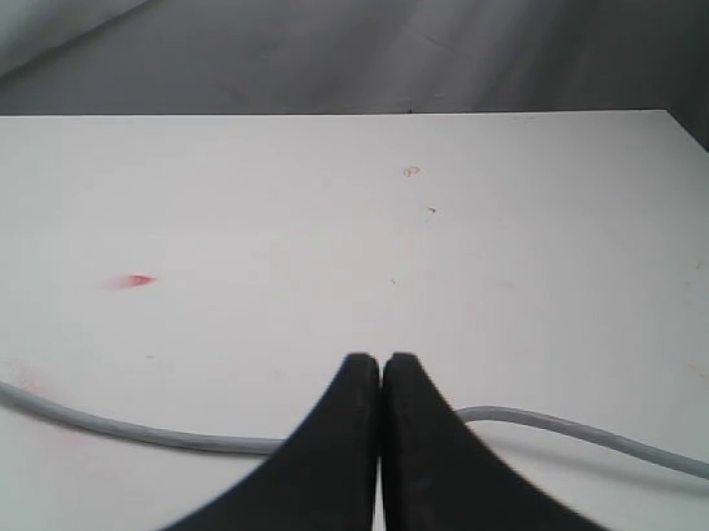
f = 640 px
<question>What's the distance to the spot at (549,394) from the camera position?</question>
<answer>34.9 cm</answer>
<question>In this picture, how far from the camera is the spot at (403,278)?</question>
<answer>43.4 cm</answer>
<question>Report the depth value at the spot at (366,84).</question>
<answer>92.4 cm</answer>
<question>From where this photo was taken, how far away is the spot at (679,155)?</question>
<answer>57.2 cm</answer>
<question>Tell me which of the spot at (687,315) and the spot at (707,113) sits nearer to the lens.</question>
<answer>The spot at (687,315)</answer>
